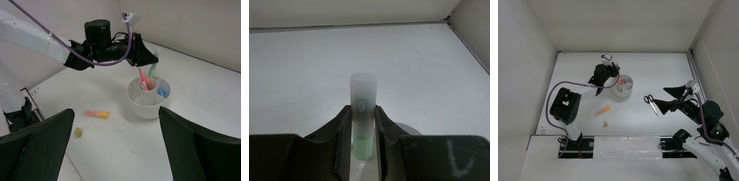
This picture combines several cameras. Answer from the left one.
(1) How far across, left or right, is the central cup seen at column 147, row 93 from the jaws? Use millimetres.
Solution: right by 89 mm
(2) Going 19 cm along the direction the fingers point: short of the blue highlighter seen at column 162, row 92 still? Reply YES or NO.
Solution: YES
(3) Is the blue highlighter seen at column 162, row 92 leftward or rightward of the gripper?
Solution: right
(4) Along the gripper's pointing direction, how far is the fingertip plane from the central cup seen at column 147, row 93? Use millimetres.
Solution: 221 mm
